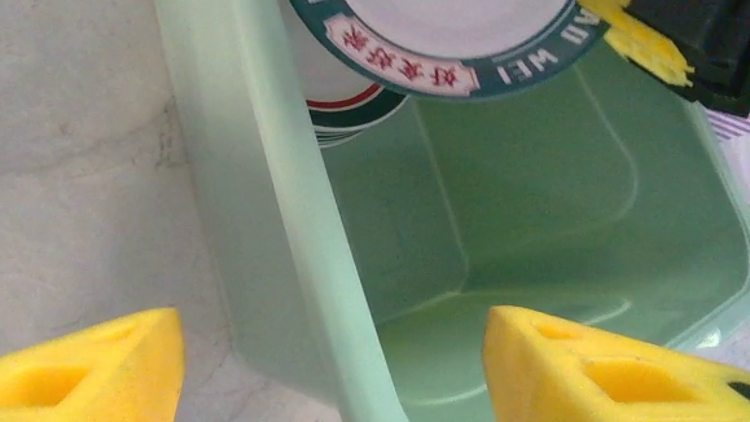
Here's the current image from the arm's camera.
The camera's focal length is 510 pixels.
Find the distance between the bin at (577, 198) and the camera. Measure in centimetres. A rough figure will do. 33 cm.
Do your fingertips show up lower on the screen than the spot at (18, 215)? Yes.
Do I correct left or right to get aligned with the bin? Right.
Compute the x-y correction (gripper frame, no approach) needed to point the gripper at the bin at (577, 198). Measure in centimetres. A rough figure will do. 16 cm to the right, 11 cm down.
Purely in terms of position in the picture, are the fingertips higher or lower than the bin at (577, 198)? Lower.
